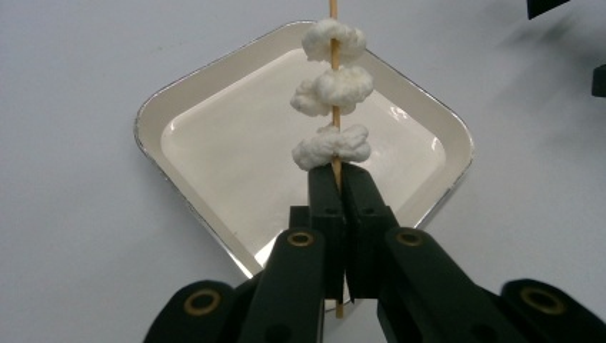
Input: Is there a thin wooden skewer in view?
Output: Yep.
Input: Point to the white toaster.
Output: Can't see any white toaster.
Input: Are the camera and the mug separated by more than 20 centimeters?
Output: Mug not visible.
